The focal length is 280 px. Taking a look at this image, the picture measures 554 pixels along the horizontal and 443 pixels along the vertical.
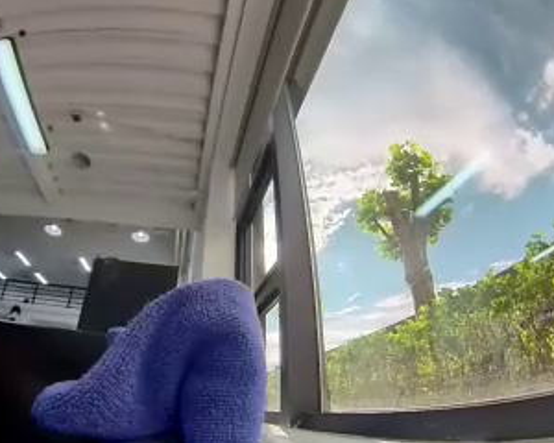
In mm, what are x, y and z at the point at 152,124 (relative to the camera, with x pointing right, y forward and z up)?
(-1230, 2726, 1052)

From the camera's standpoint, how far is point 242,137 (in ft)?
8.53

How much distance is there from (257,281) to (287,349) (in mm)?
1075

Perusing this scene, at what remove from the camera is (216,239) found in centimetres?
225.4

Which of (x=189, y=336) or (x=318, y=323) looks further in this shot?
(x=318, y=323)

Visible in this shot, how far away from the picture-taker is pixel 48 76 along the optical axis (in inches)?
80.25

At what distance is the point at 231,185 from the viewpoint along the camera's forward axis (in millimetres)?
2673

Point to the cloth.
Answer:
[183, 427]

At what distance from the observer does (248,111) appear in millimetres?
2416

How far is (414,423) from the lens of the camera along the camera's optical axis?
1.395 feet

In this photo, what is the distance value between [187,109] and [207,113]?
0.658 ft

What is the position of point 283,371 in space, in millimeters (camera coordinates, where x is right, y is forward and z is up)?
(39, 895, -523)

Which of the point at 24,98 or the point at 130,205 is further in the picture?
the point at 130,205

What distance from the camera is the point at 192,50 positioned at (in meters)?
2.23

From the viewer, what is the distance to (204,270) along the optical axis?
2049 millimetres

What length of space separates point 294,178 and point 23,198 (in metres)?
3.84

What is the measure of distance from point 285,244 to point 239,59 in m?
1.62

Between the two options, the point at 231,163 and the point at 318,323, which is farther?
the point at 231,163
